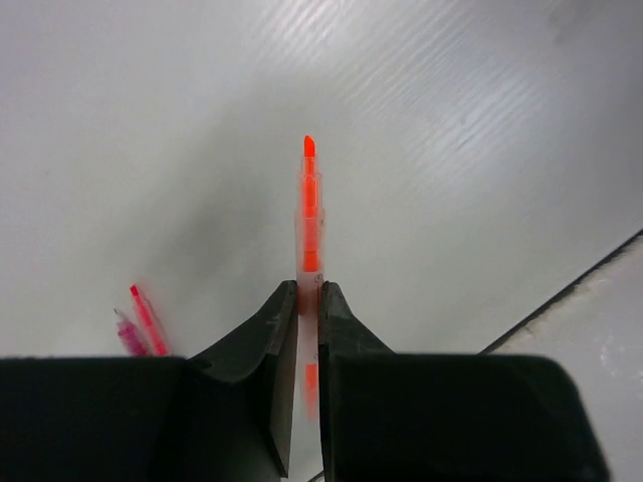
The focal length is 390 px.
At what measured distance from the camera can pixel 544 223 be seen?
8.60 inches

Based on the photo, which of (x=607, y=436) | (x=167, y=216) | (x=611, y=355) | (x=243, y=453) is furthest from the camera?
(x=607, y=436)

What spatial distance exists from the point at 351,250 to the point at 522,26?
0.134m

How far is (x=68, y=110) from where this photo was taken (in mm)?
177

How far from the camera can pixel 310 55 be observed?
17.6 cm

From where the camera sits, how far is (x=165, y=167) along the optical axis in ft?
0.623

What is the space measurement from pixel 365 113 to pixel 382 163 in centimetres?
2.6

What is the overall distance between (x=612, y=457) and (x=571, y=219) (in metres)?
0.211

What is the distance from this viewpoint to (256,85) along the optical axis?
0.588 feet

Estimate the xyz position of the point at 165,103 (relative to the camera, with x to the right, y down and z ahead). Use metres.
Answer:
(-0.073, -0.065, 0.179)

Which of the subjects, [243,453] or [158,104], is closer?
[243,453]

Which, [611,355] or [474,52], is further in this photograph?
[611,355]

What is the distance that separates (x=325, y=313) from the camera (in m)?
0.108

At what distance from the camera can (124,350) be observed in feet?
0.751

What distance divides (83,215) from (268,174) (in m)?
0.096

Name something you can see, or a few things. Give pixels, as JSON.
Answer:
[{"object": "red pen", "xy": [308, 201]}]

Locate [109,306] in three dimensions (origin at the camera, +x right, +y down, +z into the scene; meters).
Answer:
(-0.120, 0.034, 0.217)

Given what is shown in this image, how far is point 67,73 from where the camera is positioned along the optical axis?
0.171 metres
